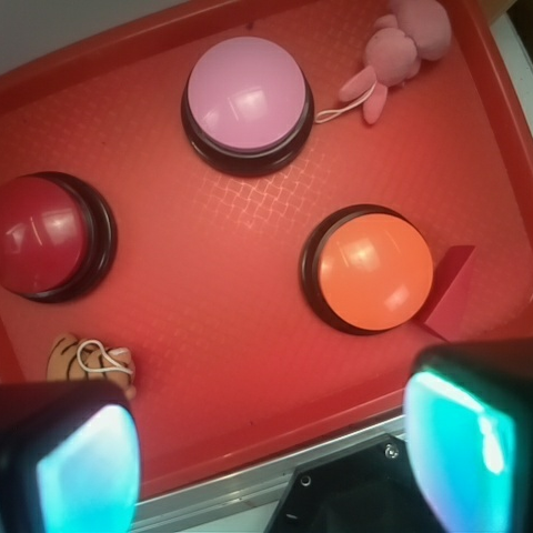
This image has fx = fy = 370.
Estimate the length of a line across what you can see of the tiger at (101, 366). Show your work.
Physical size ≈ 5.6 cm
Endpoints: (50, 354), (134, 374)
Size in pixels = √((134 − 50)² + (374 − 354)²) = 86 px
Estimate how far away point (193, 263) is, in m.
0.25
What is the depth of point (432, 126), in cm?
26.0
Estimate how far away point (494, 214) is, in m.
0.27
